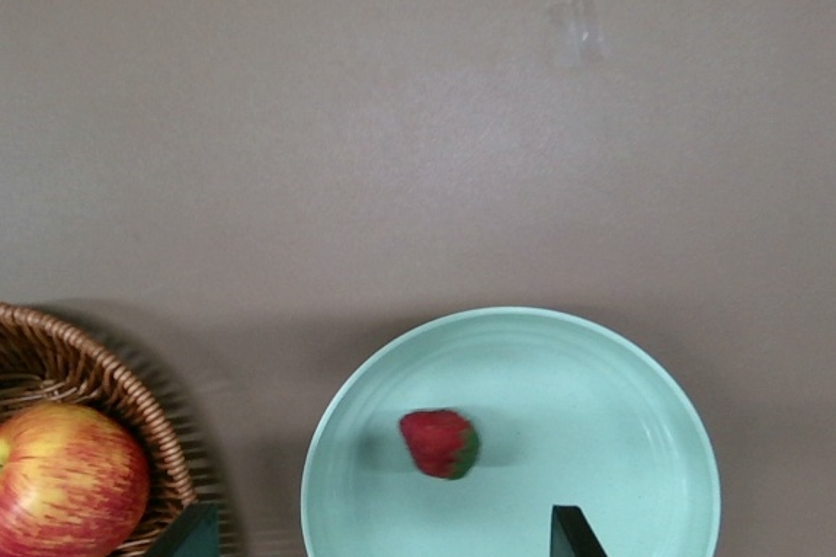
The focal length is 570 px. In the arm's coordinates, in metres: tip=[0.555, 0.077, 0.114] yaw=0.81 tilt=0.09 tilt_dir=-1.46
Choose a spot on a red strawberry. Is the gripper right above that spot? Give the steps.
Red strawberry: at (441, 439)
Going straight down, the gripper lands at: (414, 394)
Error right in the image ≈ 0.014 m
Error up in the image ≈ -0.013 m
Image right, in the arm's axes = (cos(yaw), sin(yaw)) = (cos(0.81), sin(0.81)) = (0.689, 0.724)
Image up, in the arm's axes = (-sin(yaw), cos(yaw)) = (-0.724, 0.689)
Move = error right * image right + error up * image up = 0.014 * (0.689, 0.724) + (-0.013) * (-0.724, 0.689) = (0.019, 0.001) m
Target = tip + move = (0.555, 0.077) + (0.019, 0.001) = (0.574, 0.078) m
Distance to move = sqrt(0.019^2 + 0.001^2) = 0.019 m
Lined up (within 0.02 m)? 0.019 < 0.02, so yes
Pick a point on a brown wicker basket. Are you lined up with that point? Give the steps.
Brown wicker basket: at (47, 359)
Going straight down, the gripper lands at: (414, 394)
Error right in the image ≈ -0.182 m
Error up in the image ≈ 0.020 m
Image right, in the arm's axes = (cos(yaw), sin(yaw)) = (cos(0.81), sin(0.81)) = (0.689, 0.724)
Image up, in the arm's axes = (-sin(yaw), cos(yaw)) = (-0.724, 0.689)
Move = error right * image right + error up * image up = -0.182 * (0.689, 0.724) + 0.020 * (-0.724, 0.689) = (-0.140, -0.118) m
Target = tip + move = (0.555, 0.077) + (-0.140, -0.118) = (0.415, -0.041) m
Distance to move = sqrt((-0.140)^2 + (-0.118)^2) = 0.183 m
Lined up (within 0.02 m)? 0.183 >= 0.02, so no
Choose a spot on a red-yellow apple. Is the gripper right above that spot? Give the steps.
Red-yellow apple: at (50, 493)
Going straight down, the gripper lands at: (414, 394)
Error right in the image ≈ -0.141 m
Error up in the image ≈ -0.020 m
Image right, in the arm's axes = (cos(yaw), sin(yaw)) = (cos(0.81), sin(0.81)) = (0.689, 0.724)
Image up, in the arm's axes = (-sin(yaw), cos(yaw)) = (-0.724, 0.689)
Move = error right * image right + error up * image up = -0.141 * (0.689, 0.724) + (-0.020) * (-0.724, 0.689) = (-0.083, -0.116) m
Target = tip + move = (0.555, 0.077) + (-0.083, -0.116) = (0.472, -0.039) m
Distance to move = sqrt((-0.083)^2 + (-0.116)^2) = 0.143 m
Lined up (within 0.02 m)? 0.143 >= 0.02, so no
